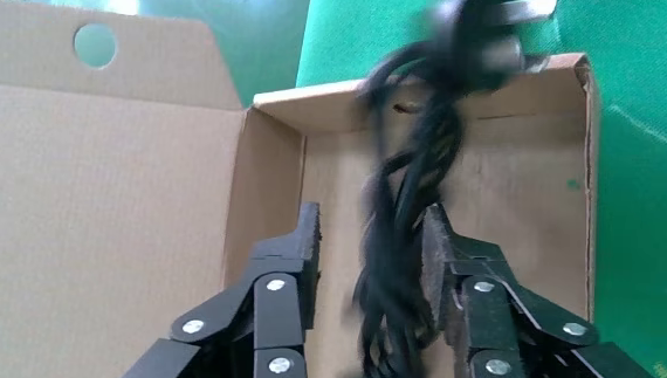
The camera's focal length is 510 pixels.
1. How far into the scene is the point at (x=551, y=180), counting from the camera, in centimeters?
20.1 cm.
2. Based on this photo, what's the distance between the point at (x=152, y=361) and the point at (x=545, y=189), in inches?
6.5 in.
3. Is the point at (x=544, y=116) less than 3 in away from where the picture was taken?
Nope.
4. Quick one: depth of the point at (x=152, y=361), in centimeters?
9.4 cm.
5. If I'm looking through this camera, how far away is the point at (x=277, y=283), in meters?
0.116 m.
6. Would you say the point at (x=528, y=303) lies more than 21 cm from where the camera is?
Nope.
